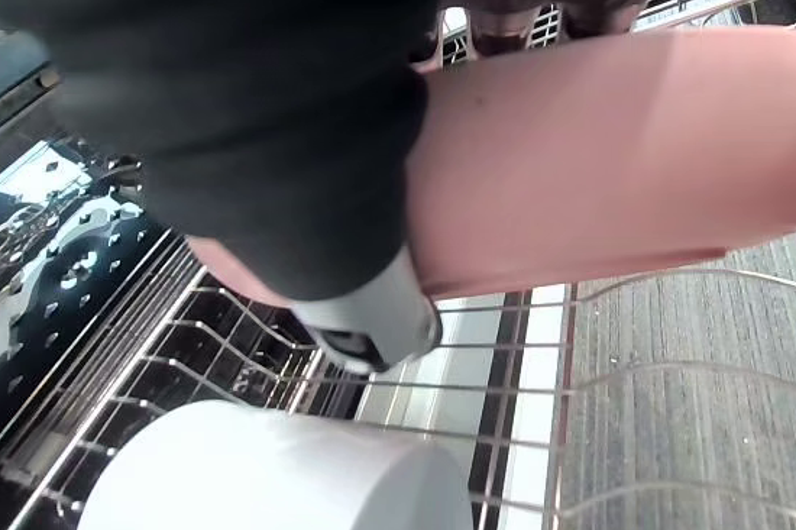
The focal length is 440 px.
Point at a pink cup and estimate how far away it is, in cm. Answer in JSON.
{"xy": [654, 155], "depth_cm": 7.9}
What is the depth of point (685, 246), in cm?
8.8
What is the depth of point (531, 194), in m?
0.081
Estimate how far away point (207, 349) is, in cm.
24.1
